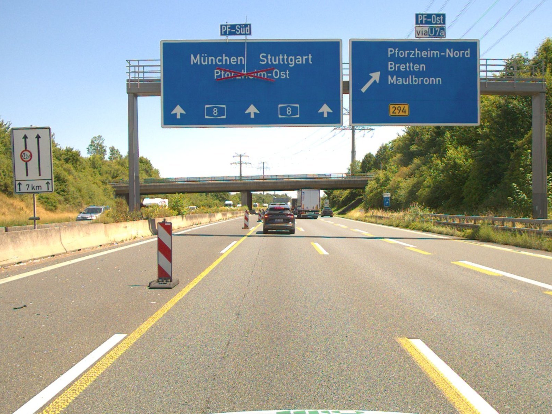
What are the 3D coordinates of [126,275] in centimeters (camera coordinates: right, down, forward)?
(-329, 145, 1239)

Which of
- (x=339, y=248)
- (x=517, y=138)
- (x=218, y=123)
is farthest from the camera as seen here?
(x=517, y=138)

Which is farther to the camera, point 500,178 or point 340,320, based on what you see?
point 500,178

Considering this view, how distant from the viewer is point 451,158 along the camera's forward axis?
49.1 meters

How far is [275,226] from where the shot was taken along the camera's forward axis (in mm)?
30794

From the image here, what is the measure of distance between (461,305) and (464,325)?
5.20ft

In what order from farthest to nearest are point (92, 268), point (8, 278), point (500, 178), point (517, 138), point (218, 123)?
point (500, 178), point (517, 138), point (218, 123), point (92, 268), point (8, 278)

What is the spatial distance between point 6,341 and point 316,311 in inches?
160

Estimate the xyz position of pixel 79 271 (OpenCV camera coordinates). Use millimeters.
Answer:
(-4594, 1430, 13143)

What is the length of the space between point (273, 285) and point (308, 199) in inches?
2543

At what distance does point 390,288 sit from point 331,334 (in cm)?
401

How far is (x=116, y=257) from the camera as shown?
16.4m

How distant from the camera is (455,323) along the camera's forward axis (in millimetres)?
7482

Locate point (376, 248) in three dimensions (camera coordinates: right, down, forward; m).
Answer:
(3.81, 1.50, 21.03)

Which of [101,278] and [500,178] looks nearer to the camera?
[101,278]

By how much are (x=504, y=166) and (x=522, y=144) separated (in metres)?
4.09

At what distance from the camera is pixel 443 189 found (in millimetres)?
52747

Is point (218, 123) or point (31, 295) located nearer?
point (31, 295)

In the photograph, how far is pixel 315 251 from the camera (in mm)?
19191

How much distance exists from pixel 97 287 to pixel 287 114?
1931 centimetres

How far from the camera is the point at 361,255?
17994 mm

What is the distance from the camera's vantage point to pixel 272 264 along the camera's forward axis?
1482cm

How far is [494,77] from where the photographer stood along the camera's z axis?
98.0 feet
